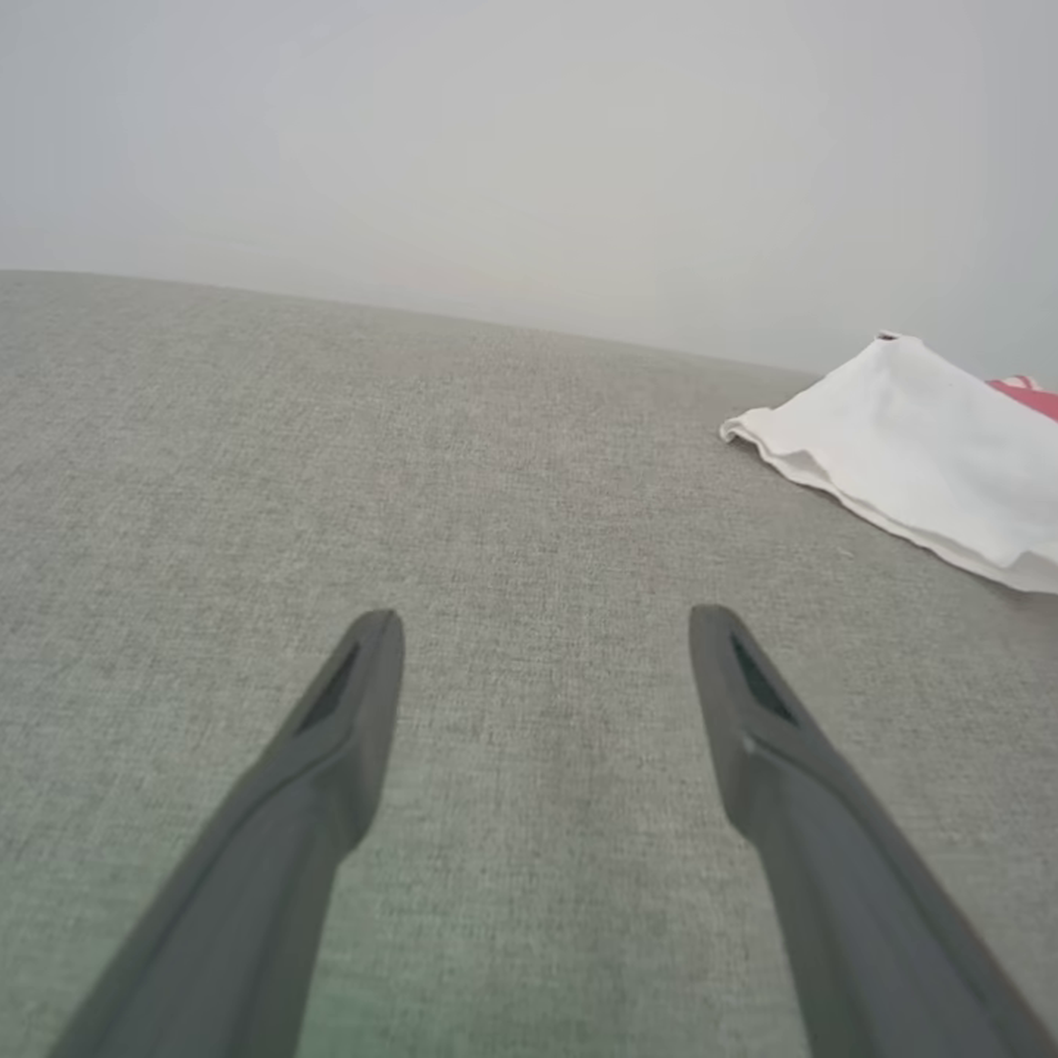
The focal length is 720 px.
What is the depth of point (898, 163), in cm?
47.3
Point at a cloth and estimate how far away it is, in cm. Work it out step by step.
Pixel: (949, 465)
Endpoints: (910, 540), (994, 390)
Span in pixels = √((994 - 910)² + (540 - 390)²) = 172 px
True span ≈ 5.7 cm
Distance = focal length × true span / span in pixels = 720 × 5.7 / 172 = 23.9 cm
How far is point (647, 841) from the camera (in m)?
0.151
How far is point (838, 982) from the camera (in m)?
0.062
